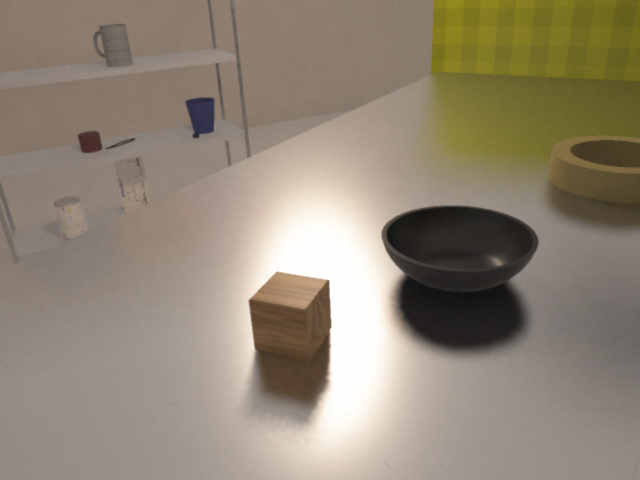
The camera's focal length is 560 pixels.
How far is pixel column 127, row 312 located from the block seen at column 291, row 315?

About 4.6 inches

Pixel column 149, row 156 and the bowl seen at column 459, row 246: which is further from the camera?

Pixel column 149, row 156

Could you check if pixel column 430, row 224 is closer to the camera than 7.2 inches?

No

i need the depth for pixel column 127, row 312

About 13.0 inches

From this vantage point, how far off is pixel column 308, row 61?

About 146.9 inches

what is distance of the block seen at column 291, row 315 to the camera

About 10.6 inches

Does pixel column 75, row 52 sit beyond the 66 inches mark from the camera?

Yes

